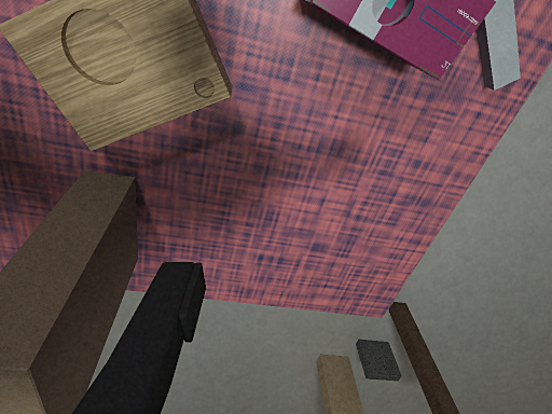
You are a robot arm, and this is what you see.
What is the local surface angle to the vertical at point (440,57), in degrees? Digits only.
90

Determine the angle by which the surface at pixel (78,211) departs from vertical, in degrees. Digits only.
0

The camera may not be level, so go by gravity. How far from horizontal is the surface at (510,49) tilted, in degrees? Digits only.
0

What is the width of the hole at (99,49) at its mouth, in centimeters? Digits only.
4.2

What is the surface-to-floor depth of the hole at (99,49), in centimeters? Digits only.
0.6

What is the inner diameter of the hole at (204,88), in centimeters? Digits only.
1.3

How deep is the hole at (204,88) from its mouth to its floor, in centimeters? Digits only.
0.5

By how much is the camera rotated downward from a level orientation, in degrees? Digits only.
55

